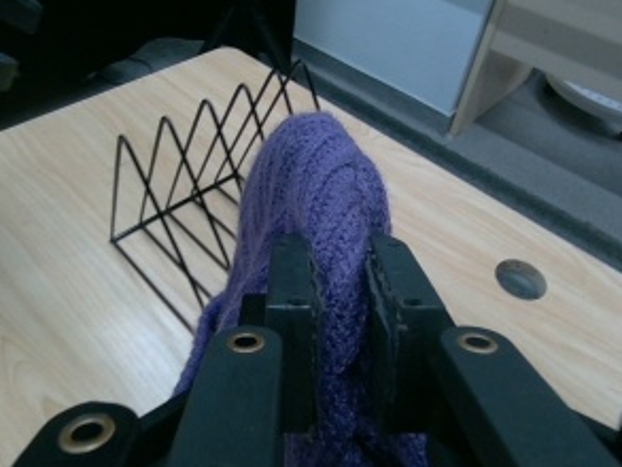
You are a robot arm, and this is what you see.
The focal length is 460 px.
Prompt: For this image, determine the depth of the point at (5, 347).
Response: 14.3 inches.

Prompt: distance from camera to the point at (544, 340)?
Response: 16.1 inches.

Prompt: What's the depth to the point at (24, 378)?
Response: 13.7 inches.

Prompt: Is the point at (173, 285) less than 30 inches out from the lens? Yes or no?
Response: Yes.

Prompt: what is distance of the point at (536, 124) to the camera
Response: 66.8 inches.

